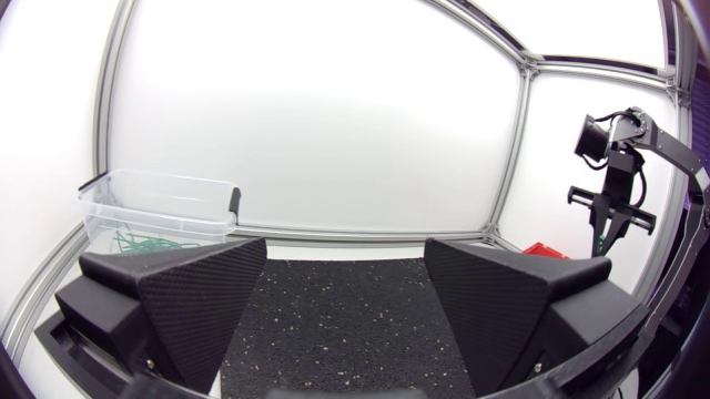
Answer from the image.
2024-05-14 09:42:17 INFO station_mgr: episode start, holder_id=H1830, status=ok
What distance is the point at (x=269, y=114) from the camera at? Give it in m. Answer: ~0.557 m
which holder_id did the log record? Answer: The log recorded holder_id H1830.
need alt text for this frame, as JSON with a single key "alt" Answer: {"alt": "Wide-angle view past two black gripper jaws into a white-walled work cell, with a clear tub on the left and another robot arm on the right"}
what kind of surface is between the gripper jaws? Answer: It's a dark, rubbery-looking mat with light speckles.
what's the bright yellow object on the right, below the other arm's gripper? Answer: The object there is red, not yellow, and it's mostly hidden behind the near gripper's jaw.
